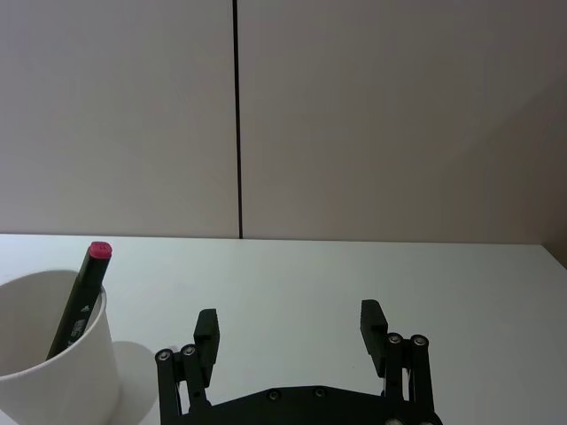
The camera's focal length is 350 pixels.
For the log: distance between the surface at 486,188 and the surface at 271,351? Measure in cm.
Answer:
33.0
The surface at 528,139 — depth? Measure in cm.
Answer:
39.7
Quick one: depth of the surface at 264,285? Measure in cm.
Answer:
41.8
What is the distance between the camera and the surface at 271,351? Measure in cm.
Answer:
35.1
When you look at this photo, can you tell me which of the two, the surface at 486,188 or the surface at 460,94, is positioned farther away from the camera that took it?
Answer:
surface at 486,188
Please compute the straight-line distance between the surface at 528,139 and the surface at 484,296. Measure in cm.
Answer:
19.1
